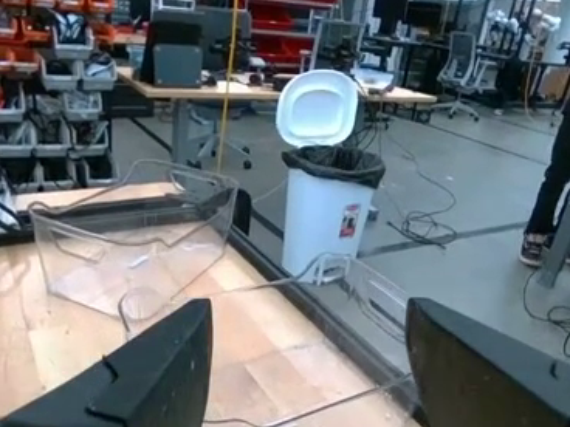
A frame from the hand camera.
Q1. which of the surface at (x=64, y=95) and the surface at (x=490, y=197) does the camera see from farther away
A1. the surface at (x=490, y=197)

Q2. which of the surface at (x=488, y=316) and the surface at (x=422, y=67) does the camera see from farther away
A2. the surface at (x=422, y=67)

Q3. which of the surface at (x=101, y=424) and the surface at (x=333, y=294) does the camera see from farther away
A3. the surface at (x=333, y=294)

